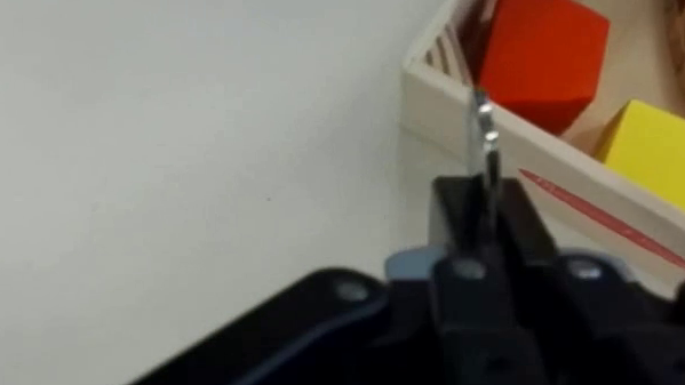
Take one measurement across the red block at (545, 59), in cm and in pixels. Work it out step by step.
Actual size ≈ 3.2 cm
Edges: (490, 32), (597, 84)
Size in the image = sqrt((597 - 490)^2 + (84 - 32)^2) = 119 px
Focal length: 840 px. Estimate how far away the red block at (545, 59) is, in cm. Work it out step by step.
Depth = focal length * actual size / size in the image = 840 * 3.2 / 119 = 22.6 cm
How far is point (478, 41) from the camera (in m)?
0.237
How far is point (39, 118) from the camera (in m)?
0.285
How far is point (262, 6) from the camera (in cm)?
28.7
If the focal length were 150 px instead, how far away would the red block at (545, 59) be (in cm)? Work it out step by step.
Depth = focal length * actual size / size in the image = 150 * 3.2 / 119 = 4.0 cm
